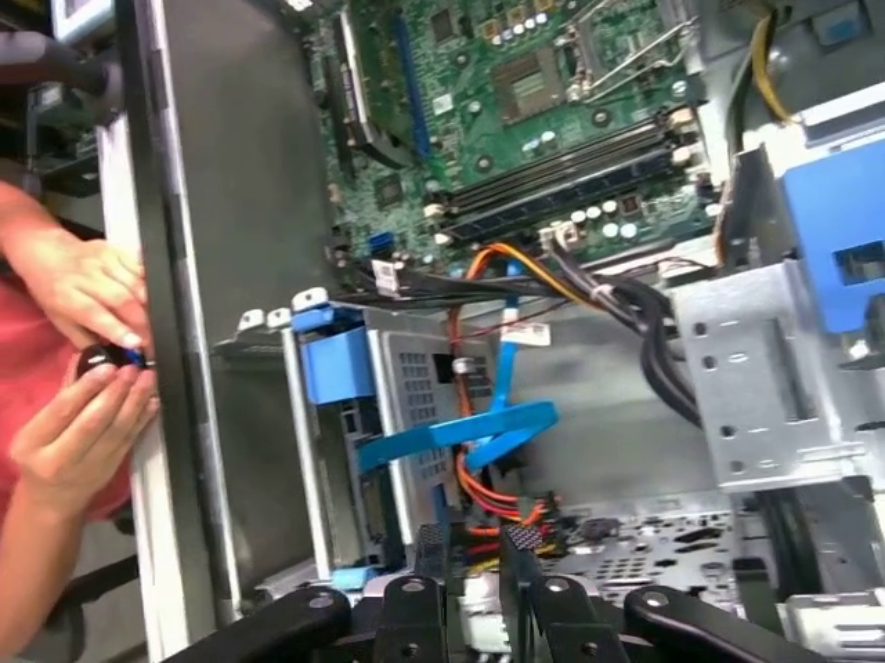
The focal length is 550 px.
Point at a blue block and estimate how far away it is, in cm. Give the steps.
Pixel: (336, 359)
Edge pixels: (305, 372), (369, 361)
Span in pixels = √((369 − 305)² + (372 − 361)²) = 65 px
Real span ≈ 2.7 cm
Distance from the camera = focal length × real span / span in pixels = 550 × 2.7 / 65 = 22.8 cm
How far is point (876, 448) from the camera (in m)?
0.141
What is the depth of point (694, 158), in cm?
29.5
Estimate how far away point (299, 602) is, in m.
0.107
